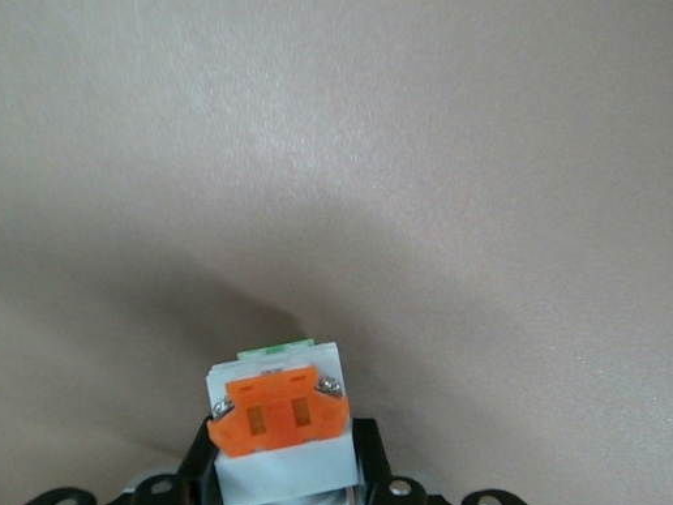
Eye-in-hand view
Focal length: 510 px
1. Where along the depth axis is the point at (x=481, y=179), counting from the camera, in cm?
around 15.6 cm
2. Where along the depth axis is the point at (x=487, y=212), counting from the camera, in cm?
around 15.7 cm
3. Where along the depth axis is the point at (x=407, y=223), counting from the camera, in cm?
around 15.5 cm
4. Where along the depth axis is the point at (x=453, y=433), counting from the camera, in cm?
around 16.4 cm
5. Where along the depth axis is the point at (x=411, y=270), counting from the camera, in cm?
around 15.6 cm
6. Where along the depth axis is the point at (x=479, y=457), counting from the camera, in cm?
around 16.6 cm
